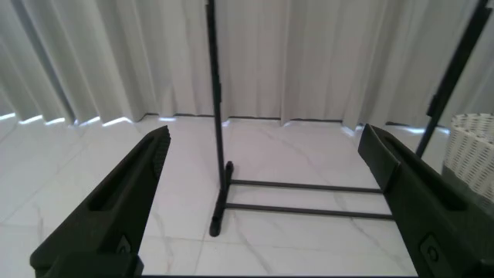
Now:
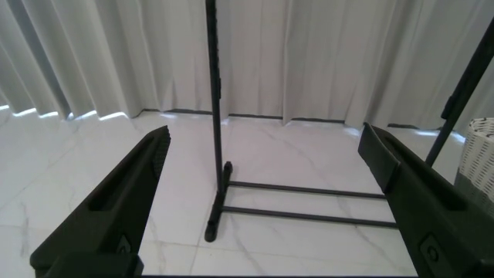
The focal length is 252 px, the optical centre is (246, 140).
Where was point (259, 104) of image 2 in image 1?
[258, 106]
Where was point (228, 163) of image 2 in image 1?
[230, 162]
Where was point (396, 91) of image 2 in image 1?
[388, 90]
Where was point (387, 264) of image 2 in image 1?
[381, 253]
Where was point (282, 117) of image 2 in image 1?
[280, 118]
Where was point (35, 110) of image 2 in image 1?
[41, 117]
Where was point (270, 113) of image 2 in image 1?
[269, 114]
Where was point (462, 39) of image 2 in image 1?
[448, 40]
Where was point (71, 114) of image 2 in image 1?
[76, 120]
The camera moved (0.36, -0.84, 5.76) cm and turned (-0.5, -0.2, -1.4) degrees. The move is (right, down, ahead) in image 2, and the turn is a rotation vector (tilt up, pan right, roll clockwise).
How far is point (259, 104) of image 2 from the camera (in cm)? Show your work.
Same point in image 1: (258, 106)
Lens distortion: small
Without the rotation = (258, 106) rotated by (0.5, 0.2, 1.4) degrees = (260, 104)
Disparity in x = 260 - 259 = 1 px, too small to triangulate
Depth by eye ≈ 156.9 cm
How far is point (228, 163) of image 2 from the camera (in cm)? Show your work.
Same point in image 1: (230, 162)
Lens distortion: small
Without the rotation = (230, 162) rotated by (0.5, 0.2, 1.4) degrees = (230, 159)
Disparity in y = 159 - 163 = -4 px, too small to triangulate
Depth by eye ≈ 119.2 cm
